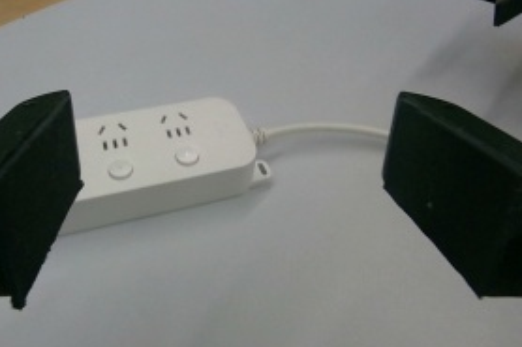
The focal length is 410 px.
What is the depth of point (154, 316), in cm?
22.0
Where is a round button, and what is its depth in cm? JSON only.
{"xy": [121, 169], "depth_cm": 24.8}
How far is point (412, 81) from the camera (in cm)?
37.1
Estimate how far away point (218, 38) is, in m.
0.410
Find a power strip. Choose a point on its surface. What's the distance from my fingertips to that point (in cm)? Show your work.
Where the fingertips would meet: pixel (239, 140), depth ≈ 11.2 cm
Power strip: pixel (168, 154), depth ≈ 26.1 cm
Forward = object depth − fingertip depth = 26.1 − 11.2 = 14.9 cm
Right of the fingertips ≈ -3.2 cm
Down from the fingertips ≈ 1.2 cm
Straight-line distance = √(forward² + right² + down²) = √(14.9² + (-3.2)² + 1.2²) = 15.3 cm
